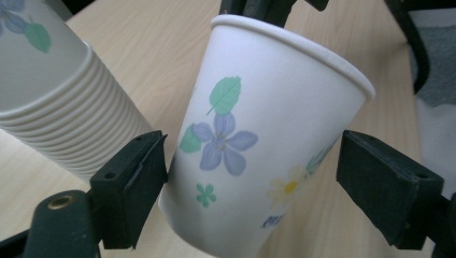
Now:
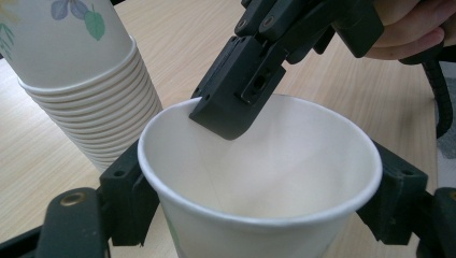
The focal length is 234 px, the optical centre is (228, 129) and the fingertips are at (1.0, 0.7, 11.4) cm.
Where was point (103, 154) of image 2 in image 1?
[86, 166]
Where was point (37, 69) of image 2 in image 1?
out of view
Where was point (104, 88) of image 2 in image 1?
[67, 101]
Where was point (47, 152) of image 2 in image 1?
[33, 175]
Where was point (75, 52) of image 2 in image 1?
[24, 69]
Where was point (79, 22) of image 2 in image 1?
[18, 36]
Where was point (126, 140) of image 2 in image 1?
[103, 149]
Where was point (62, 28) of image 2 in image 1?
[2, 46]
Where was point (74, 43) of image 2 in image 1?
[20, 60]
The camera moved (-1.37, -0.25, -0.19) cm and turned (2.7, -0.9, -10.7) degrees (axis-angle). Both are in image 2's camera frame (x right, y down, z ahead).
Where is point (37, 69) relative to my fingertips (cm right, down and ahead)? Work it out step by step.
Same point in image 1: out of view, so can't triangulate
Estimated depth ≈ 12.1 cm
Right of the camera = (x − centre x) × depth / focal length = (37 − 228) × 12.1 / 234 = -9.9 cm
Down from the camera = (y − centre y) × depth / focal length = (69 − 129) × 12.1 / 234 = -3.1 cm
Offset = (right, down, depth) − fingertips = (-9.9, -3.1, 12.1) − (1.0, 0.7, 11.4) = (-10.9, -3.8, 0.7) cm
Between the fingers? no
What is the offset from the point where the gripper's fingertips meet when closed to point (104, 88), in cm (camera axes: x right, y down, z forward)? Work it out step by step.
Same point in image 1: (67, 101)
Lens distortion: small
Corrected for the turn = (67, 101) rotated by (-2.7, 0.9, 10.7) degrees = (80, 84)
Parallax in x = 80 − 104 = -24 px
Pixels from centre = 80 − 228 = -148 px
Depth = (focal length × move right − pixels from centre × move ahead) / parallax = (234 × (-1.37) − (-148) × (-0.19)) / (-24) = (-320.58 − 28.12) / (-24) = -348.7 / (-24) = 14.5 cm
Right of the camera = (x − centre x) × depth / focal length = (104 − 228) × 14.5 / 234 = -7.7 cm
Down from the camera = (y − centre y) × depth / focal length = (88 − 129) × 14.5 / 234 = -2.5 cm
Offset = (right, down, depth) − fingertips = (-7.7, -2.5, 14.5) − (1.0, 0.7, 11.4) = (-8.7, -3.2, 3.1) cm
Between the fingers? no
